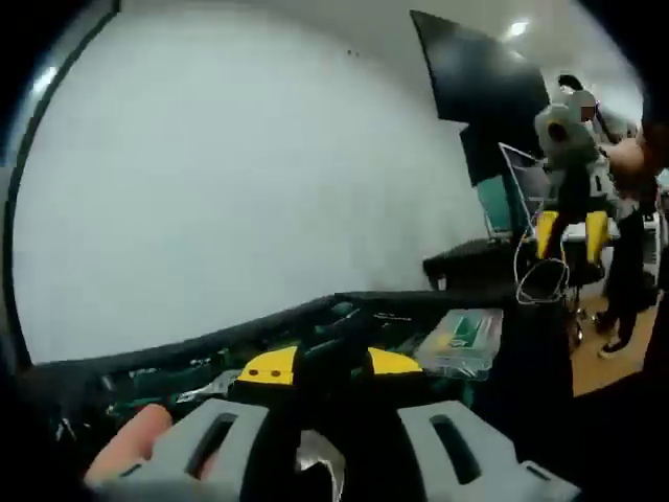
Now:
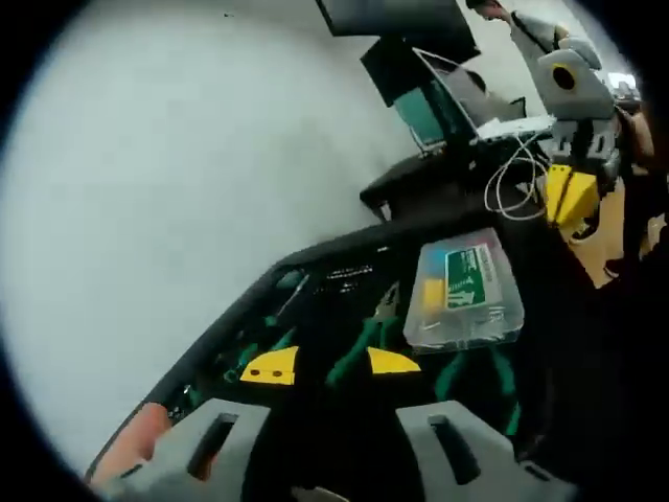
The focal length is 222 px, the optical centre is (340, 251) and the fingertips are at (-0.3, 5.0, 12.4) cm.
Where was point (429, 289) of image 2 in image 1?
[440, 336]
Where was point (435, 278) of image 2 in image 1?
[448, 329]
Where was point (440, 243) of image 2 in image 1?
[463, 310]
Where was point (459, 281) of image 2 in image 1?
[461, 333]
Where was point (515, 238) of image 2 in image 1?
[520, 320]
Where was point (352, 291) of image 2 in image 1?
[389, 328]
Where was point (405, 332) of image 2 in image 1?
[414, 354]
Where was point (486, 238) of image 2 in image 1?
[494, 313]
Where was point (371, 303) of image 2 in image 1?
[399, 338]
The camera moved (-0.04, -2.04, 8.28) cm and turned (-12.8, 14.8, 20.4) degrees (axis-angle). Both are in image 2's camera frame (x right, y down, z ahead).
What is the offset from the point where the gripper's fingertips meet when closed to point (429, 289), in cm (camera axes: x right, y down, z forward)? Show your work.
Same point in image 1: (440, 336)
Lens distortion: too large to triangulate
Depth ≈ 15.2 cm
Right of the camera ≈ 6.5 cm
Down from the camera ≈ 2.8 cm
From the fingertips = (right, down, depth) - fingertips = (6.5, 2.8, 15.2) - (-0.3, 5.0, 12.4) = (6.8, -2.2, 2.8) cm
Would the fingertips close on that exact spot? no
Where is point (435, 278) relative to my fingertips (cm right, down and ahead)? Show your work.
Same point in image 1: (448, 329)
Lens distortion: too large to triangulate
Depth ≈ 15.7 cm
Right of the camera ≈ 7.2 cm
Down from the camera ≈ 2.1 cm
From the fingertips = (right, down, depth) - fingertips = (7.2, 2.1, 15.7) - (-0.3, 5.0, 12.4) = (7.5, -2.9, 3.3) cm
Would the fingertips close on that exact spot? no
